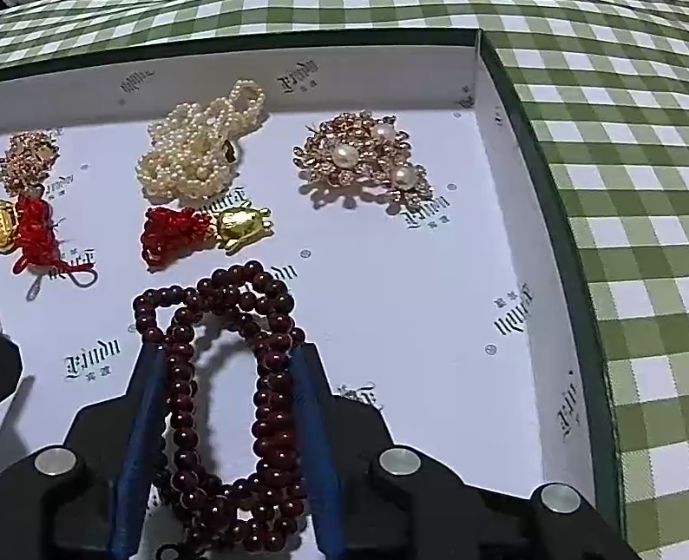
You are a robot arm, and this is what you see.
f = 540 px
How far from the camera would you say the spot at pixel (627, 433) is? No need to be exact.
Estimated at 132 millimetres.
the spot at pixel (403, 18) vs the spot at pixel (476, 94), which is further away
The spot at pixel (403, 18) lies farther out.
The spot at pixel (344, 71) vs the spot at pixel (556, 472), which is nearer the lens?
Should be the spot at pixel (556, 472).
